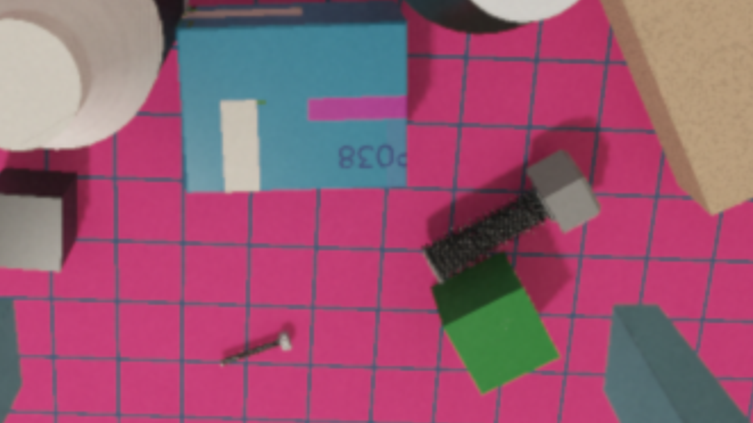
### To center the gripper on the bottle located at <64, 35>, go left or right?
left

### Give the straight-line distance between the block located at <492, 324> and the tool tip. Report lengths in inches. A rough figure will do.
8 inches

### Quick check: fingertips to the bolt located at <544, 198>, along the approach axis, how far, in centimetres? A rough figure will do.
17 centimetres

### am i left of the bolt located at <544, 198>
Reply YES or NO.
YES

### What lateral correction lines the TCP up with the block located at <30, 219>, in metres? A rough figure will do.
left: 0.09 metres

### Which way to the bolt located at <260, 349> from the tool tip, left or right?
left

